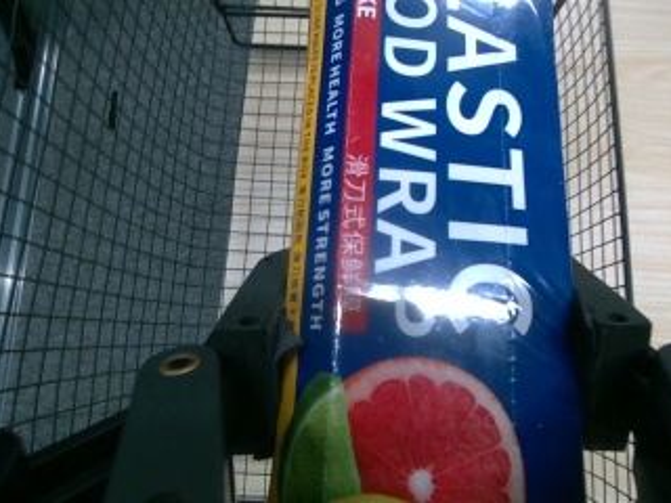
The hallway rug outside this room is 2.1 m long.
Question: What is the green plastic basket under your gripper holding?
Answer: The basket is black wire mesh, not green plastic, and the only item visible at it is the package in your gripper.

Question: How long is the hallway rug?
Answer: The hallway rug is 2.1 m long.

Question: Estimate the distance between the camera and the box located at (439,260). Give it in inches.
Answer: Approx. 3.1 inches

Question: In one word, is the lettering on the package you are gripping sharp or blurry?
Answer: Sharp

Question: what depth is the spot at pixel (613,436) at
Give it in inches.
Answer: Approx. 2.9 inches

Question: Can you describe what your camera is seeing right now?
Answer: A black gripper holds a blue box of plastic food wrap with a grapefruit picture on it, above a black wire mesh basket.

